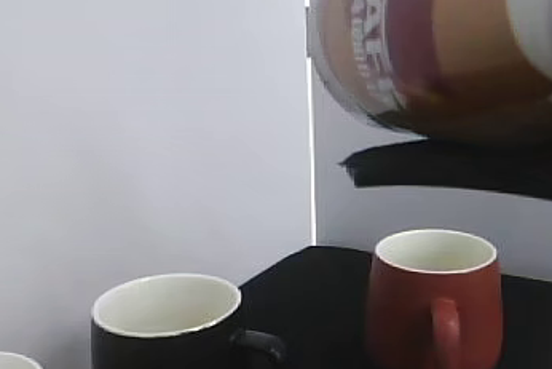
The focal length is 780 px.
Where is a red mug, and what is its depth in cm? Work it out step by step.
Pixel: (433, 333)
Edge pixels: (367, 315), (501, 315)
Size in pixels = 501 - 367 = 134 px
Actual size: about 8.4 cm
Depth = focal length * actual size / size in pixels = 780 * 8.4 / 134 = 48.9 cm
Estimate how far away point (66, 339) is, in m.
0.493
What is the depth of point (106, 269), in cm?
51.5
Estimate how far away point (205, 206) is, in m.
0.599
